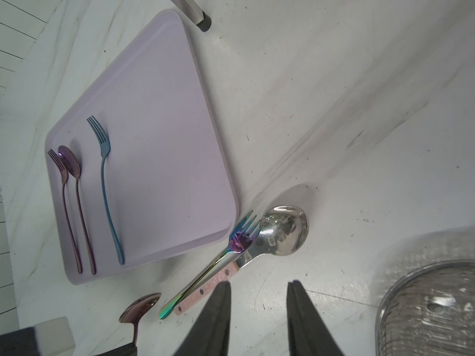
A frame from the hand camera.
> Which direction, right or left, should a viewer glance to move from the fork @ (101, 135) over to the silver spoon @ (283, 233) in this picture?
right
> Suppose the silver spoon @ (283, 233) gets towed away from the fork @ (101, 135). Which side of the silver spoon @ (283, 233) is at the back, right or left?
left
> Viewed upside down, would the fork @ (101, 135) look lower in the photo than the silver spoon @ (283, 233)?
yes
